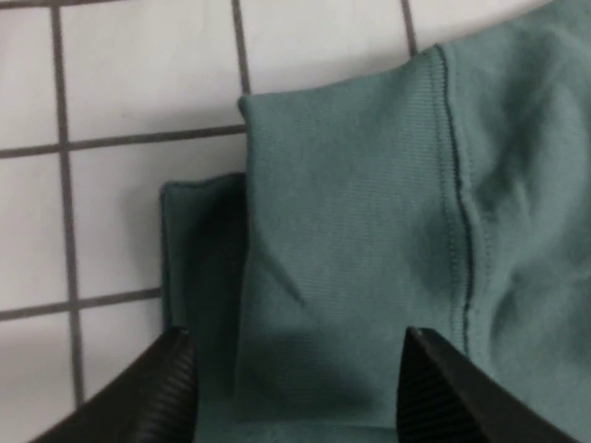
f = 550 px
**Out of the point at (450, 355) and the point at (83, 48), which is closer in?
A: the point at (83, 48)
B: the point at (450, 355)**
B

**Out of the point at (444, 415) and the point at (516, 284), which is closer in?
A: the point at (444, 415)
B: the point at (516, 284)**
A

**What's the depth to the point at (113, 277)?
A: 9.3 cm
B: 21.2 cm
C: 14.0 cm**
C

